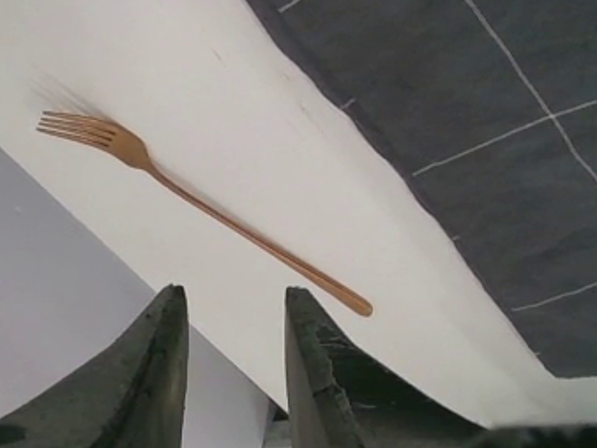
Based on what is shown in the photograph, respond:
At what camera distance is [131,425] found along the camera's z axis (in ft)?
0.248

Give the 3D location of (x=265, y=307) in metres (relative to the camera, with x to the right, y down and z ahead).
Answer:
(-0.022, 0.054, 0.444)

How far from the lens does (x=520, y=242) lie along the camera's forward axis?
327 mm

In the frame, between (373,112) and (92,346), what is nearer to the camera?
(373,112)

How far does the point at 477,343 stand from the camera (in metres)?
0.398

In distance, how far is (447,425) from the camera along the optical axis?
0.250 feet

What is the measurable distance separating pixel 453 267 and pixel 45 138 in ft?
0.793

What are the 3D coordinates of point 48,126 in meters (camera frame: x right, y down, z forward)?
(-0.137, -0.054, 0.366)

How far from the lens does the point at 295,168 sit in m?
0.346

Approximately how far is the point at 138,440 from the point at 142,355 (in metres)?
0.026

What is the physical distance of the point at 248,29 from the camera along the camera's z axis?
0.968 ft

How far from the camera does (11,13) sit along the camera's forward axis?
33.2 centimetres

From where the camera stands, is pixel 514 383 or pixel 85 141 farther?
pixel 514 383

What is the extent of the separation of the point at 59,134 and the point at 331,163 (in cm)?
15.2

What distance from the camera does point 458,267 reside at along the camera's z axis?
358 millimetres

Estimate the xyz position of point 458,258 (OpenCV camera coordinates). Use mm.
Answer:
(80, 17, 354)

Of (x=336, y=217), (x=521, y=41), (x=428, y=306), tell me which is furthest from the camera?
(x=428, y=306)

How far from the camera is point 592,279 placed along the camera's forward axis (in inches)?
12.99

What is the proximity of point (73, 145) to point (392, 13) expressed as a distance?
21.4cm

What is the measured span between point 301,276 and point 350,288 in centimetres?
3.0

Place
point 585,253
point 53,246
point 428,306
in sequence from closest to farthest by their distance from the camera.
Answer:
point 585,253
point 428,306
point 53,246

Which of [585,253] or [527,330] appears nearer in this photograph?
[585,253]

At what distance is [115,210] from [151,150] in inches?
2.71
